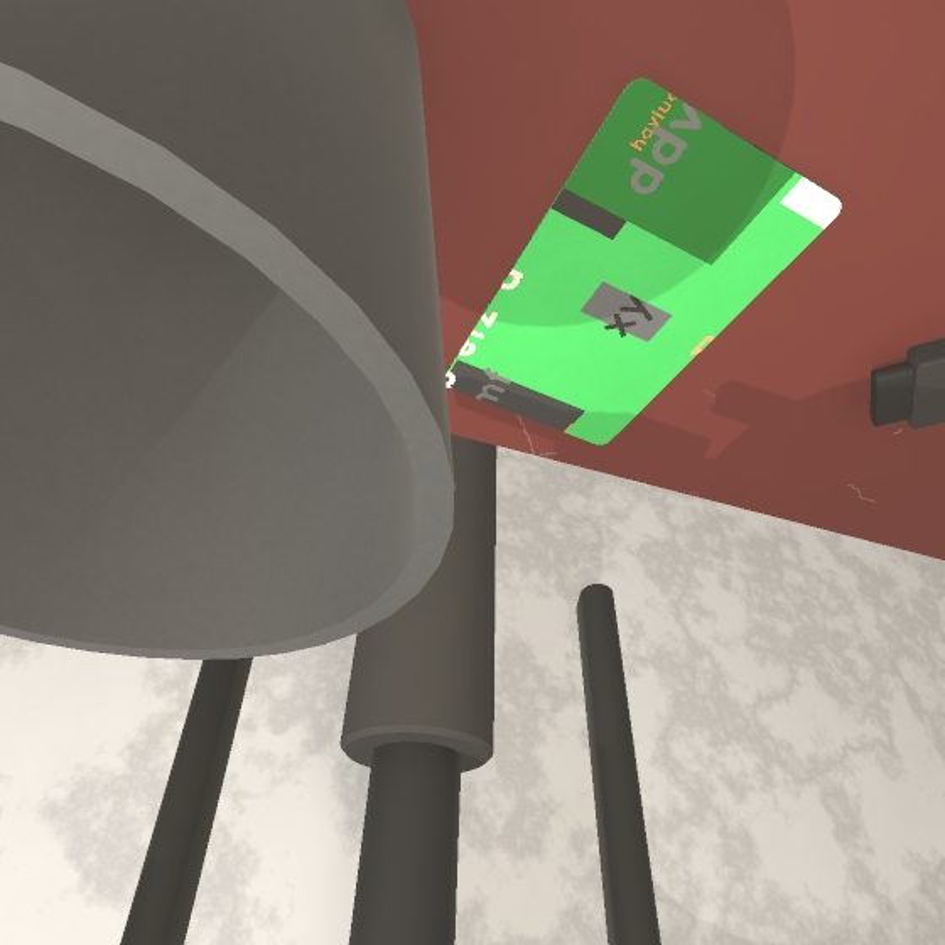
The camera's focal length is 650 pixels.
Measured from the fingertips, the card @ (637, 267) is 8.8cm away.
Depth-wise, along the approach, point (726, 179) lies in front of the fingers by 7.1cm.
In the photo, the cup @ (184, 358) is found to the left of the gripper.
